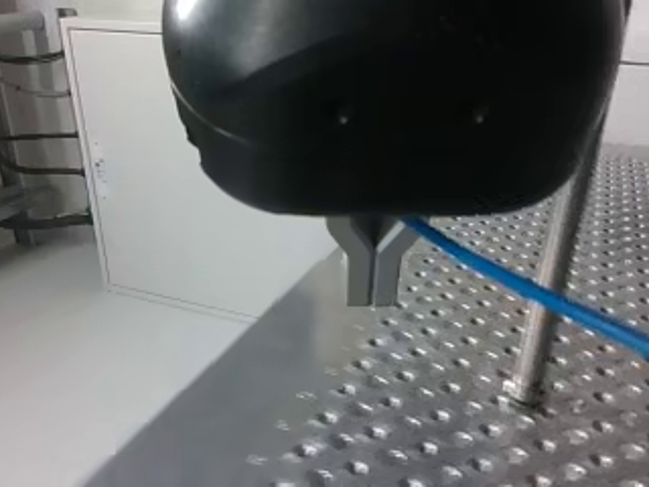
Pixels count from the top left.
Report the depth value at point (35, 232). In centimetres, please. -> 195.3 cm.
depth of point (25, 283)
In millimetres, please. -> 1729 mm.
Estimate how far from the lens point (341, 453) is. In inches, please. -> 8.7 in.
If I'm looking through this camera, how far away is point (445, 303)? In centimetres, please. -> 32.6 cm.
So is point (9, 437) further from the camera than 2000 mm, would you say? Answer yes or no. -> No.
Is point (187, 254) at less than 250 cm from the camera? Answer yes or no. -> Yes.
